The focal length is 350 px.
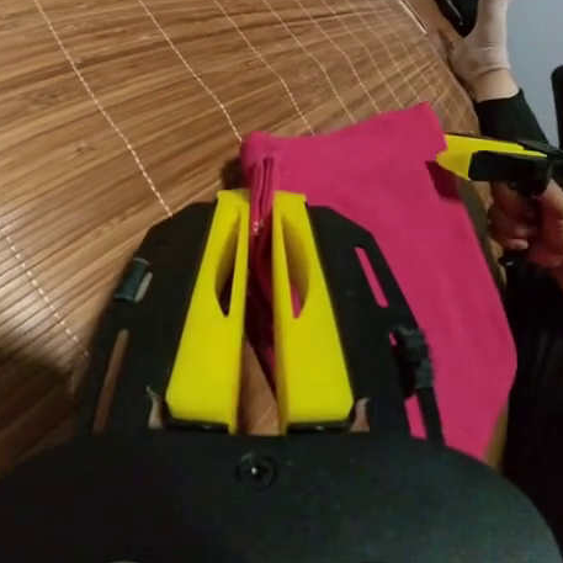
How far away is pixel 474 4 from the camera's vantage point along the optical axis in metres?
0.75

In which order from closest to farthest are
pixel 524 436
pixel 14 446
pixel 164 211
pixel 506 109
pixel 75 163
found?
pixel 14 446 → pixel 75 163 → pixel 164 211 → pixel 524 436 → pixel 506 109

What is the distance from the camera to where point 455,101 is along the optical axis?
1.774 ft

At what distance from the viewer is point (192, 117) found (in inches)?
7.91

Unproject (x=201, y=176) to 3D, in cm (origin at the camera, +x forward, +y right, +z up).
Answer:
(19.9, -4.9, 6.2)

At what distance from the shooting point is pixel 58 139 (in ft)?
0.48

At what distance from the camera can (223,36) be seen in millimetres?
232

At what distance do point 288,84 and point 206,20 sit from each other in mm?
91

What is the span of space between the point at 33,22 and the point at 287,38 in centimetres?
23.4

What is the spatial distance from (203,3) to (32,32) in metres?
0.15

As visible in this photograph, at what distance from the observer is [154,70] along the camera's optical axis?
0.19m

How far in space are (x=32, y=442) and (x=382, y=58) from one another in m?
0.53

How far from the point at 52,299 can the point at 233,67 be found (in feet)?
0.69

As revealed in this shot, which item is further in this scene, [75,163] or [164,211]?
[164,211]

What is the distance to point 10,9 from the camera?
0.12 m

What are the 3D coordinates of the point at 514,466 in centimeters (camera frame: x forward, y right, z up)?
(40.9, 33.0, -28.2)

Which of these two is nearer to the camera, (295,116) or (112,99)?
(112,99)

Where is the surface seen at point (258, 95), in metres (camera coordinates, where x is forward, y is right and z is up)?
(0.242, -0.017, 0.143)

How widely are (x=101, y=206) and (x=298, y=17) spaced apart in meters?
0.31

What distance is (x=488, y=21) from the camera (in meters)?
0.58

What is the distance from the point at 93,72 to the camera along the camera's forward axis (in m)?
0.16

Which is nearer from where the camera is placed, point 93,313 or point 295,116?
point 93,313

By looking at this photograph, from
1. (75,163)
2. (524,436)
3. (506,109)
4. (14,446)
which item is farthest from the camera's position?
(506,109)
